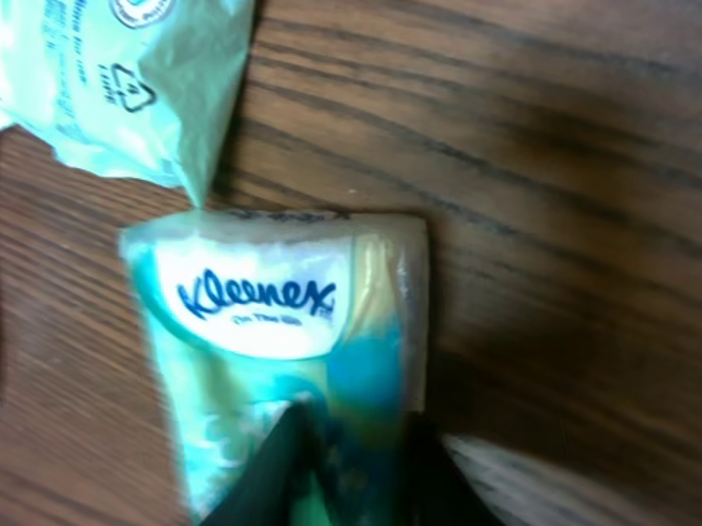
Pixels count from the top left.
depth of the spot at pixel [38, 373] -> Around 15 cm
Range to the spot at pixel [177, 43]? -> Around 9 cm
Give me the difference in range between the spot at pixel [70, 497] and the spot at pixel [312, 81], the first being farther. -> Around 6 cm
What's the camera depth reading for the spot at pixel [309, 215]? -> Around 10 cm
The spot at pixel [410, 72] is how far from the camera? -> Around 9 cm
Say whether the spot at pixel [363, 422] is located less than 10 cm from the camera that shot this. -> Yes
